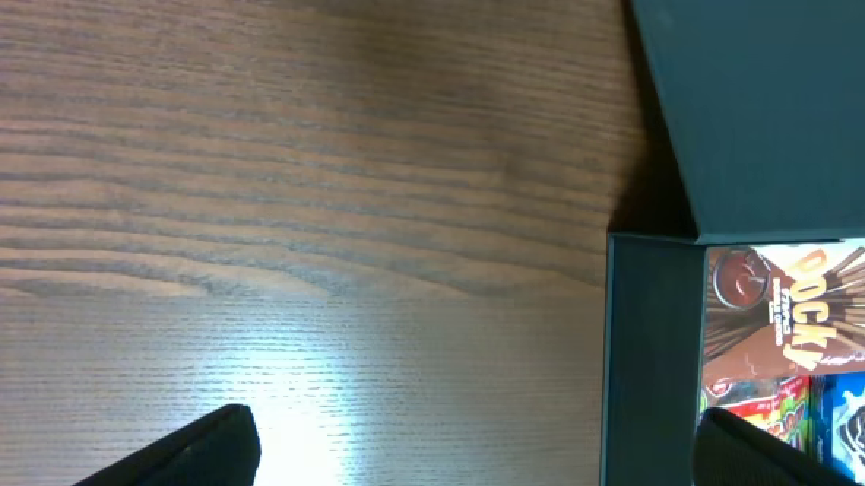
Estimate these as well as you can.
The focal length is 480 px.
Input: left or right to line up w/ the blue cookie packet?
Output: Right.
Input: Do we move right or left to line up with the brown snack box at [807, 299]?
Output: Right.
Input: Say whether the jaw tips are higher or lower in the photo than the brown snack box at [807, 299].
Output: Lower.
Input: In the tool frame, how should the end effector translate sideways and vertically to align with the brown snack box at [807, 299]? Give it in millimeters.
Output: 177 millimeters right, 54 millimeters down.
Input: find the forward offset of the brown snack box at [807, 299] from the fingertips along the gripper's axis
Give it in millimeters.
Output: 144 millimeters.
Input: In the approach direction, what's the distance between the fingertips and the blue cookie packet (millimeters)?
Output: 150 millimeters.
